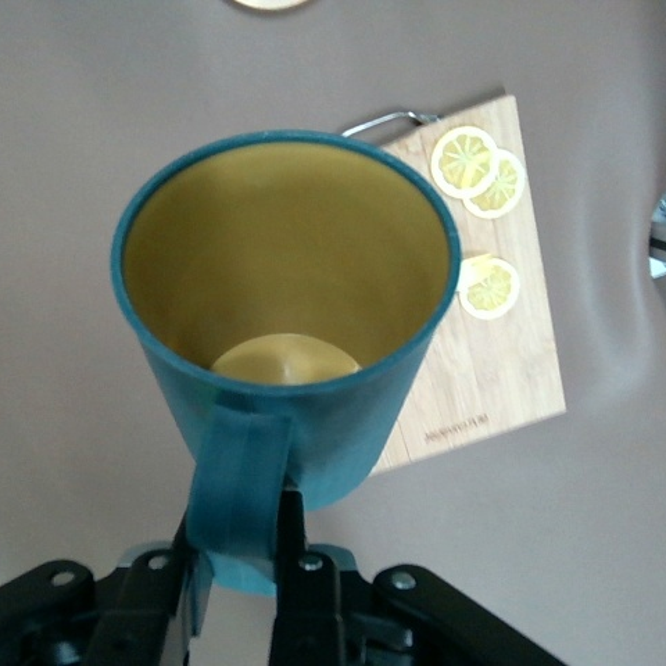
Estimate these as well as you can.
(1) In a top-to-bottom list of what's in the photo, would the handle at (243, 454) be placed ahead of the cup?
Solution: No.
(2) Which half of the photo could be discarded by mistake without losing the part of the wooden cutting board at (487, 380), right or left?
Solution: Left.
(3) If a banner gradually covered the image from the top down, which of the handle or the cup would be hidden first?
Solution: The cup.
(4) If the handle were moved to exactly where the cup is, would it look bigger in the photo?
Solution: No.
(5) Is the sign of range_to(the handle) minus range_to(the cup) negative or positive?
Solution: Negative.
